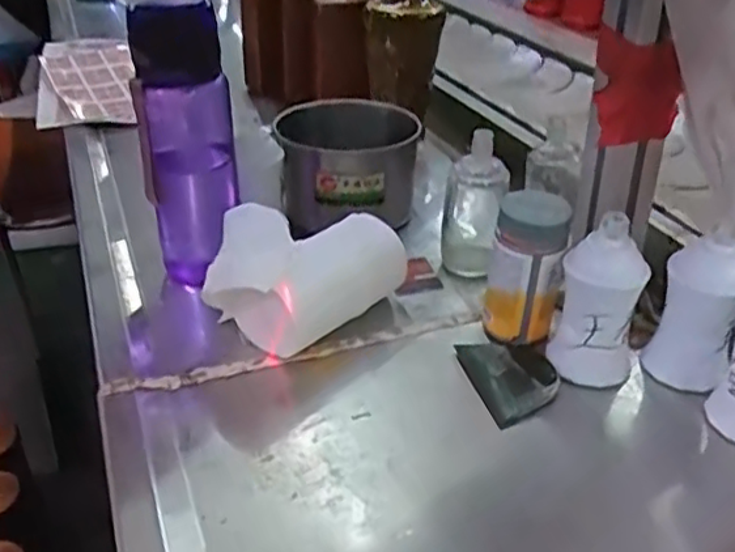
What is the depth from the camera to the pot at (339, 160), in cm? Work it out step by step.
Opposite edges: (272, 132), (423, 132)
Physical span parallel to the image plane ≈ 14.9 cm
Span in pixels = 423 − 272 = 151 px
Focal length ≈ 750 px
Distance from the camera = focal length × physical span / span in pixels = 750 × 14.9 / 151 = 74.0 cm
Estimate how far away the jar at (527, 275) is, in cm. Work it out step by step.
Opposite edges: (540, 190), (513, 344)
Physical span parallel to the image plane ≈ 11.6 cm
Span in pixels = √((540 − 513)² + (344 − 190)²) = 156 px
Distance from the camera = focal length × physical span / span in pixels = 750 × 11.6 / 156 = 55.8 cm
